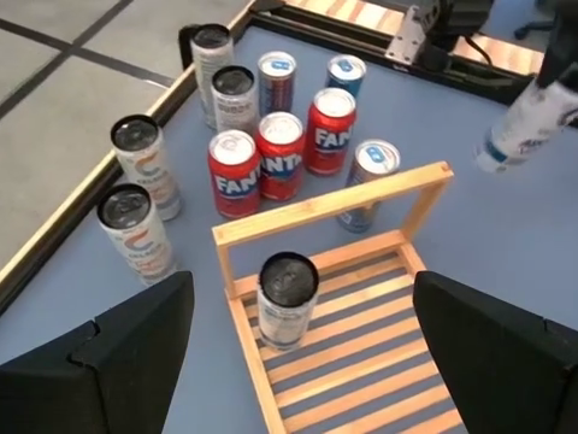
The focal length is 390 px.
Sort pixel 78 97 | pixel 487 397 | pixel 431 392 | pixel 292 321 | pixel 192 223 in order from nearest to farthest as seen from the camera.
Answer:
pixel 487 397, pixel 292 321, pixel 431 392, pixel 192 223, pixel 78 97

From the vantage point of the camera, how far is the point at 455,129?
681 millimetres

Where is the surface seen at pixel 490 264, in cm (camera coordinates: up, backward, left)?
(-6.5, -54.5, -27.5)

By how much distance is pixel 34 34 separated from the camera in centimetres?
197.3

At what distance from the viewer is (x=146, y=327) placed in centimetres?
7.4

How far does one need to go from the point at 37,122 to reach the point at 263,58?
1.542 metres

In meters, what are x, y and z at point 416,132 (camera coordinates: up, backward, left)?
(0.144, -0.672, -0.214)

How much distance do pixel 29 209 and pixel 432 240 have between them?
1.460 metres

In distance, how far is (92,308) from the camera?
0.472 meters

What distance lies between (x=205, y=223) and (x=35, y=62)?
1.902 m

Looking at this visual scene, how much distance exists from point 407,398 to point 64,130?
1722 mm

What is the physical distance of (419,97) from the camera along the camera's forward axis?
0.721 m

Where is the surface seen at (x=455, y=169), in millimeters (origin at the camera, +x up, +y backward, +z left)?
(75, -632, -264)

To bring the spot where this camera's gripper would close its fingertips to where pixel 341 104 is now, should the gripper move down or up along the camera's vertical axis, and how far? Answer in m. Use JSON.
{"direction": "up", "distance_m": 0.168}

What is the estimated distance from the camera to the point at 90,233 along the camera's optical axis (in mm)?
528

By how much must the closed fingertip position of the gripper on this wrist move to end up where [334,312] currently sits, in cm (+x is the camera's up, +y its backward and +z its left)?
(-10.1, -38.4, -5.2)

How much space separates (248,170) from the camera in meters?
0.471

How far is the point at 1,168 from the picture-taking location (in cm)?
149.9

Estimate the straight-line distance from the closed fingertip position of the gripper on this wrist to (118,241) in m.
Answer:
0.324

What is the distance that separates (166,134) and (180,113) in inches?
2.04

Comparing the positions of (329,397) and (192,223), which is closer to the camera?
(329,397)

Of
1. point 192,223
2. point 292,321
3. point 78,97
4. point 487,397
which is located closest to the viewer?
point 487,397

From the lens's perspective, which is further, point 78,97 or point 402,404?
point 78,97

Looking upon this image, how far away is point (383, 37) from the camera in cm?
76.9

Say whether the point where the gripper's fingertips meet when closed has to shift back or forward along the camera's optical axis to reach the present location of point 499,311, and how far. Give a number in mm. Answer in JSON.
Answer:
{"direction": "back", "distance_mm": 29}

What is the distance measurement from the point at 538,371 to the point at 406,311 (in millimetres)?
459
